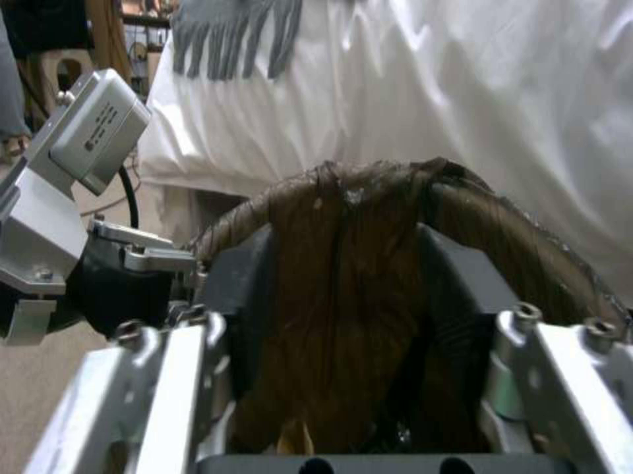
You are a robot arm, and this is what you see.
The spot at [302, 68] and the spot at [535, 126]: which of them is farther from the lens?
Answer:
the spot at [302, 68]
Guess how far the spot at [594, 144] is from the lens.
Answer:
10.5 inches
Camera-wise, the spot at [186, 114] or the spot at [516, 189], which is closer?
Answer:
the spot at [516, 189]
